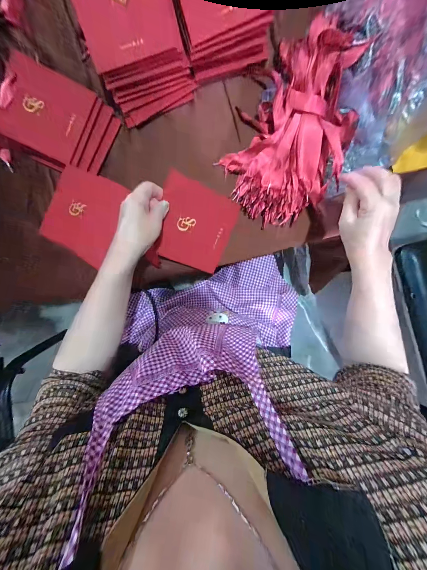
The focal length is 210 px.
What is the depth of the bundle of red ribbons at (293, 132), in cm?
36.7
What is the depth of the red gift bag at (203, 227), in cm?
37.3
